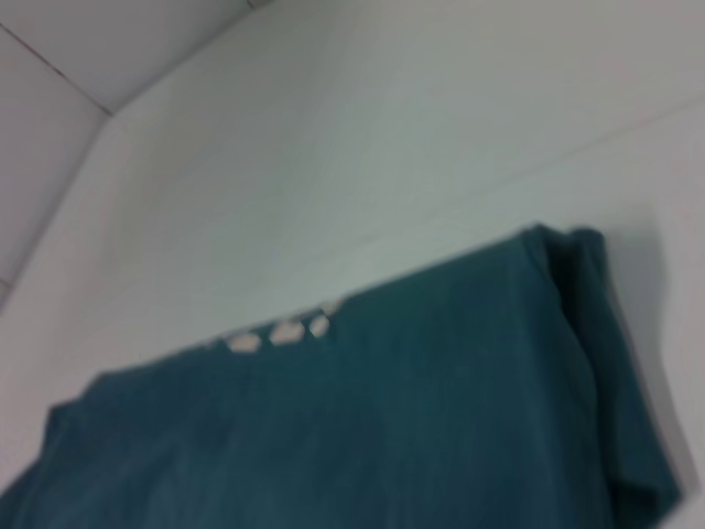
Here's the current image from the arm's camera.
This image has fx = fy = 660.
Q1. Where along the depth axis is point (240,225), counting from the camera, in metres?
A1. 0.63m

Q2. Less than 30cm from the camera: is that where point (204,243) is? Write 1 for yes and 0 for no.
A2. 0

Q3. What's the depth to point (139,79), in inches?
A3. 46in

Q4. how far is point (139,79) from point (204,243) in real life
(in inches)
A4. 25in

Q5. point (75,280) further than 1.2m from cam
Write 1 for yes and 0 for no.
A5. 0

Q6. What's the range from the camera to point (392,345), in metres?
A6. 0.36m

